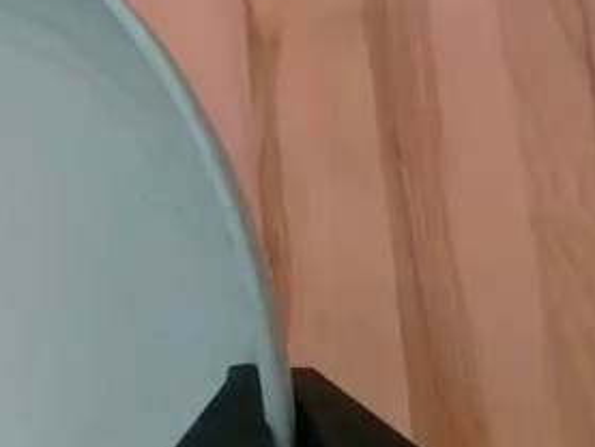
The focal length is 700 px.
Measured from the camera, pixel (59, 228) is 131 mm away.
Looking at pixel (437, 164) and pixel (121, 293), the one further back is pixel (437, 164).
The camera's distance to pixel (344, 441) comes out to 79 mm.
Of the two, pixel (314, 323) and pixel (63, 142), the one nearest the camera is pixel (63, 142).
Looking through the camera, pixel (512, 286) is about 248 mm away.
Pixel (314, 323) lies at a distance from pixel (437, 164) of about 73 mm.
The distance of pixel (121, 293) from pixel (63, 142) is about 30 mm.
